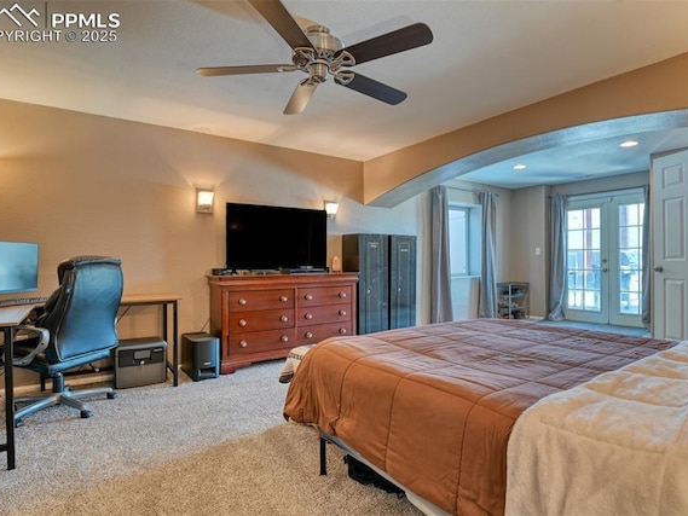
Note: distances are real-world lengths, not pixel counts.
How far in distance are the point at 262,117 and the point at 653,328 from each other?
4.57 m

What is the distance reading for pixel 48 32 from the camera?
7.76 feet

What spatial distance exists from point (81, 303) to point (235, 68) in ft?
6.13

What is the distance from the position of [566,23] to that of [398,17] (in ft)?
3.18

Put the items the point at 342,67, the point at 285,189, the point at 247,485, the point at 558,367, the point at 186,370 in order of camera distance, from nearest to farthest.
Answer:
the point at 558,367 < the point at 247,485 < the point at 342,67 < the point at 186,370 < the point at 285,189

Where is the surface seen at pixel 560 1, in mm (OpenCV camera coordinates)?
(1144, -1352, 1967)

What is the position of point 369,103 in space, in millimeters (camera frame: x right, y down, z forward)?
(226, -1348, 3299)

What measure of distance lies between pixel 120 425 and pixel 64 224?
76.7 inches

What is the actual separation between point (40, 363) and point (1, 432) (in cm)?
44

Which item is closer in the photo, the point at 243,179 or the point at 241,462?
the point at 241,462

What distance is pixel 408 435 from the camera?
1.34 m

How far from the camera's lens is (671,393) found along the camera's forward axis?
1.16 m

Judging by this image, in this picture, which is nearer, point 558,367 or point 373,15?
point 558,367

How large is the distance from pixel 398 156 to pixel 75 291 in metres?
3.58

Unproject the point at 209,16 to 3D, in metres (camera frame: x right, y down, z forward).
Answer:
(-0.75, -1.35, 2.15)

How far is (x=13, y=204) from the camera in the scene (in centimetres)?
328

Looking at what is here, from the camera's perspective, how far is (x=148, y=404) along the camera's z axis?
2.97 m

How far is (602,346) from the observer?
6.39 feet

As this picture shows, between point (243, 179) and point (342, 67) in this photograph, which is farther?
point (243, 179)

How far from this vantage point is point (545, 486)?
0.95m

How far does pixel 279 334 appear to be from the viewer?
4015mm

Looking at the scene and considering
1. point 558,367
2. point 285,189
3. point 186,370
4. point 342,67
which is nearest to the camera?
point 558,367

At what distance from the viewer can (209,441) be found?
233 cm
